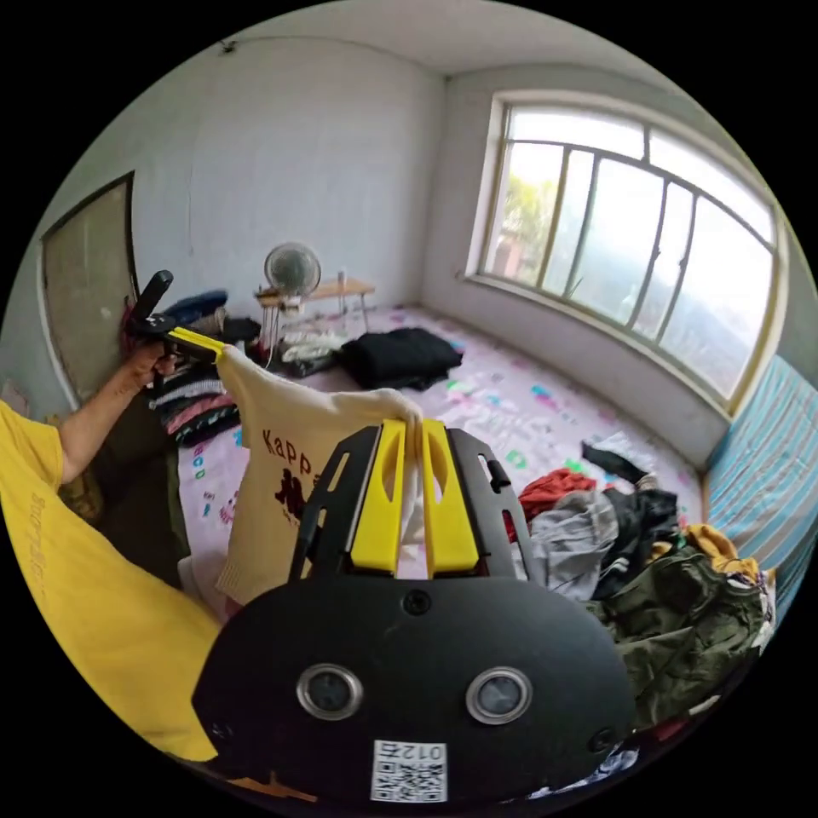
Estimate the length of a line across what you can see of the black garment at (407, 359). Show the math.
Real span ≈ 65.9 cm
Edge pixels: (339, 359), (461, 359)
Apparent span = 461 - 339 = 122 px
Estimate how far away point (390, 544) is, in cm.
6.2
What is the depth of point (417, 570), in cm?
54.7
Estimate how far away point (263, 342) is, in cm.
123.4
